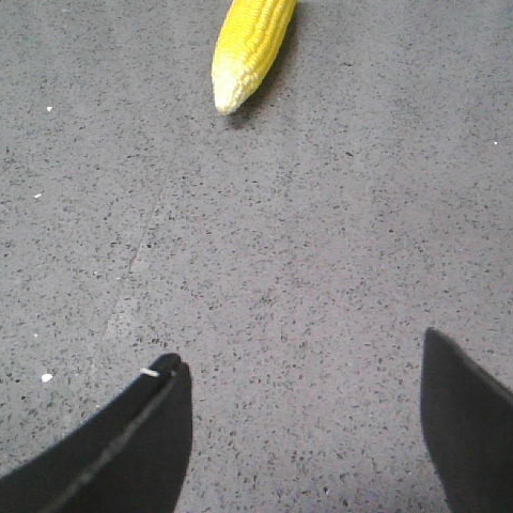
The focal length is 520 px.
**Question:** Relative move from jaws to the corn @ (253, 29) (centimeters)? Roughly is fine. Answer in a sentence.
**Answer:** Using the gripper's own axes, the move from the fingertips to the corn @ (253, 29) is 4 cm to the left, 8 cm up and 33 cm forward.

